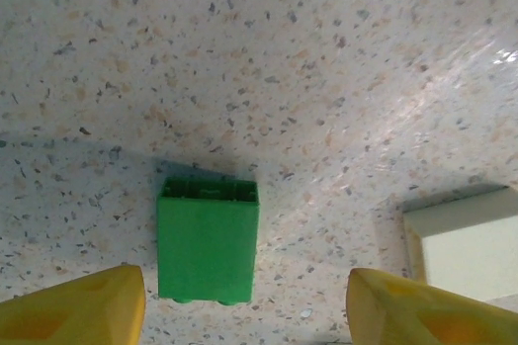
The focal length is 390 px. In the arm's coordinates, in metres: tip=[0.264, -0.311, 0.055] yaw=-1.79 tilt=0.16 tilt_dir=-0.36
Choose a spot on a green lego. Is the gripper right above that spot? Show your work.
Green lego: pixel (208, 241)
Where the gripper would land: (242, 228)
Error right in the picture ~ -0.010 m
Error up in the picture ~ -0.005 m
Picture right, in the arm's axes = (cos(yaw), sin(yaw)) = (cos(-1.79), sin(-1.79)) = (-0.217, -0.976)
Picture up, in the arm's axes = (-sin(yaw), cos(yaw)) = (0.976, -0.217)
Move = error right * picture right + error up * picture up = -0.010 * (-0.217, -0.976) + (-0.005) * (0.976, -0.217) = (-0.003, 0.011) m
Goal = tip + move = (0.264, -0.311) + (-0.003, 0.011) = (0.261, -0.300) m
Distance to move = sqrt((-0.003)**2 + 0.011**2) = 0.011 m
Lined up (within 0.02 m)? 0.011 < 0.02, so yes
